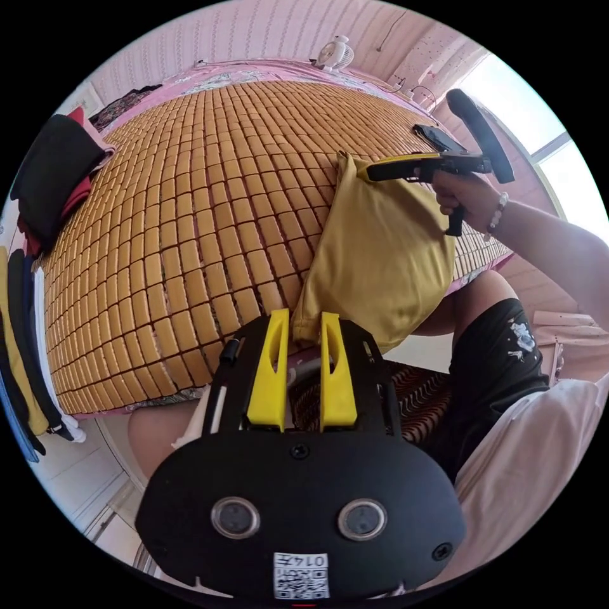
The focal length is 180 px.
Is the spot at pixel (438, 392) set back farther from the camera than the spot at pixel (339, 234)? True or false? true
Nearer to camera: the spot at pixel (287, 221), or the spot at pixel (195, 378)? the spot at pixel (195, 378)
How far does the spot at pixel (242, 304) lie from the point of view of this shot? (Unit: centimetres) 15.9 centimetres
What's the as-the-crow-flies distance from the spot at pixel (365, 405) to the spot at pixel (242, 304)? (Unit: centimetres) 13.4 centimetres
